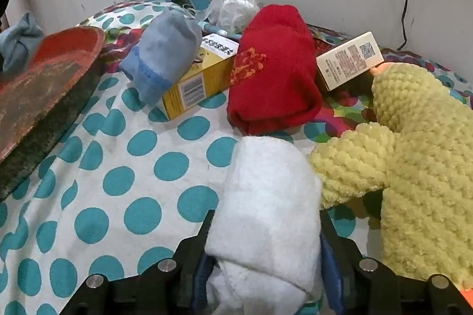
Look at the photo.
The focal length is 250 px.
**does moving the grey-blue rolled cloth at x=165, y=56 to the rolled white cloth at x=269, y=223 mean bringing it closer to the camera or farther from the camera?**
closer

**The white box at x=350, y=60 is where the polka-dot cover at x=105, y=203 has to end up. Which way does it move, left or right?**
right

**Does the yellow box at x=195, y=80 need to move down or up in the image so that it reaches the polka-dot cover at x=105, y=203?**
down

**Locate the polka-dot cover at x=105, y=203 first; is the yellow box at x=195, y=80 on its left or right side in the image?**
right

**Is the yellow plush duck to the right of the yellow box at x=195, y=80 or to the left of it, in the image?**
right

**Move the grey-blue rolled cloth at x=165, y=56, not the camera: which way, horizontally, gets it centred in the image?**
right

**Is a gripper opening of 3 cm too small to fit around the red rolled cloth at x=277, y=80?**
yep

